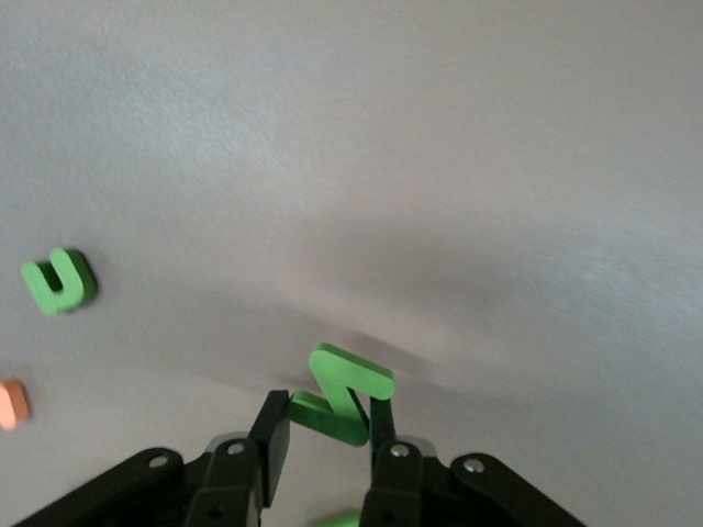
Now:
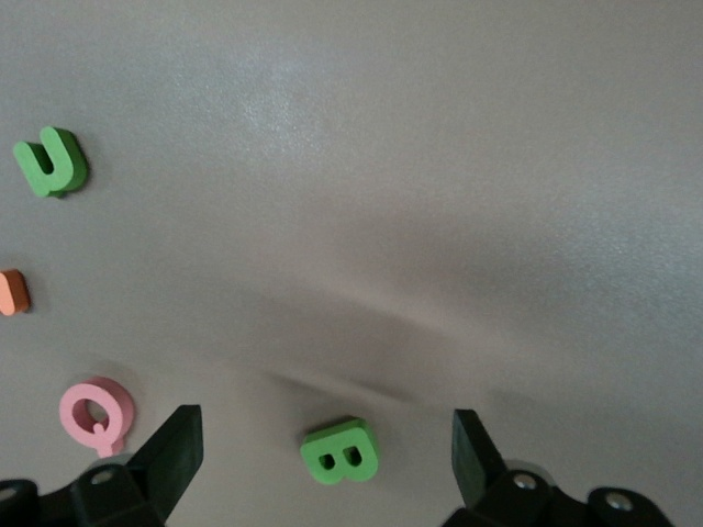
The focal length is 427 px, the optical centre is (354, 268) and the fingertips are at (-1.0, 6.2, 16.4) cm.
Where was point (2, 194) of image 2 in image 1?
[4, 307]
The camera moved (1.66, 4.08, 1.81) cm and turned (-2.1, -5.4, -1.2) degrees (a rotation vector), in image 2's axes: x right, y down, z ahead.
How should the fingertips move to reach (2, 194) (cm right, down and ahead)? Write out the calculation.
In image 1: (4, 307)
Lens distortion: small
With the camera's turn undone = (4, 307) rotated by (2.1, 5.4, 1.2) degrees = (67, 283)
Parallax in y = 283 - 194 = 89 px
Pixels from centre = 283 - 268 = 15 px
Depth = (focal length * move down - pixels from centre * move ahead) / parallax = (427 * 4.08 - 15 * 1.81) / 89 = (1742.16 - 27.15) / 89 = 1715.01 / 89 = 19.3 cm
Right of the camera: about -16.1 cm
Down from the camera: about -3.3 cm
Offset = (right, down, depth) - fingertips = (-16.1, -3.3, 19.3) - (-1.0, 6.2, 16.4) = (-15.1, -9.5, 2.9) cm
Would closing now pinch that exact spot? no
